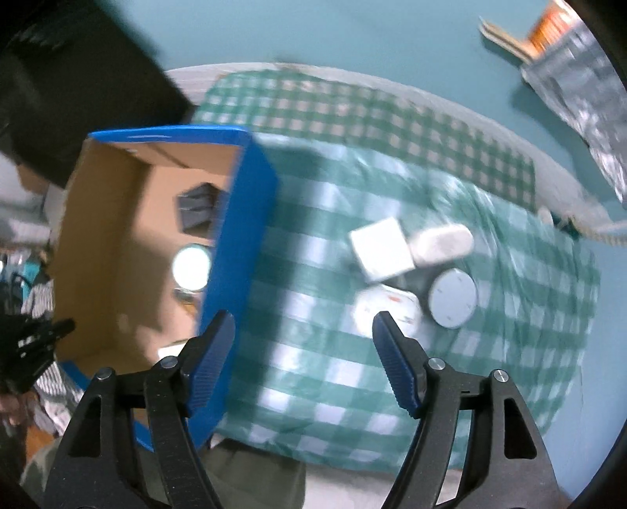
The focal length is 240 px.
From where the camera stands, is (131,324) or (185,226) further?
(131,324)

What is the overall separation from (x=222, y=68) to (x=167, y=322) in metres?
0.828

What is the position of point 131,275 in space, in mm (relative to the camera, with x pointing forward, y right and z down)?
(273, -239, 31)

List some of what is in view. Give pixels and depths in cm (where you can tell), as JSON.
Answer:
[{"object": "green checked cloth", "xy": [314, 372], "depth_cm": 23.9}, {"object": "white square block", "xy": [382, 244], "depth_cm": 21.4}, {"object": "clear plastic bag", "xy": [576, 90]}, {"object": "box", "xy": [239, 242], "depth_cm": 19.0}, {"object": "white oval case", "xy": [443, 242], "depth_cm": 20.7}, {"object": "grey round disc", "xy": [453, 300], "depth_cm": 20.0}]

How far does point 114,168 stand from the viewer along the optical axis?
0.762ft

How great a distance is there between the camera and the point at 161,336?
262 mm

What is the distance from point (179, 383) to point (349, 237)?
208 millimetres

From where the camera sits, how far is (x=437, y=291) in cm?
20.3

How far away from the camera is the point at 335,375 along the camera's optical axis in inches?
9.29

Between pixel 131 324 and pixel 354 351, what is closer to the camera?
pixel 354 351

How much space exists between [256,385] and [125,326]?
0.695 ft

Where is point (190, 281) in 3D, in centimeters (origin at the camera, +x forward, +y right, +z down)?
(19.4, -9.9, 2.5)

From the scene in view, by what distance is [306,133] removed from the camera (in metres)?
0.619

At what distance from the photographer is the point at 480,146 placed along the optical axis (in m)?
0.532

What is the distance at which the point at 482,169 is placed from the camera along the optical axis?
1.769ft

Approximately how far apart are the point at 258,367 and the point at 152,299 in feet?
0.533

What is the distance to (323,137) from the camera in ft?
2.000

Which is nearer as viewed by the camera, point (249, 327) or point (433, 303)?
point (433, 303)
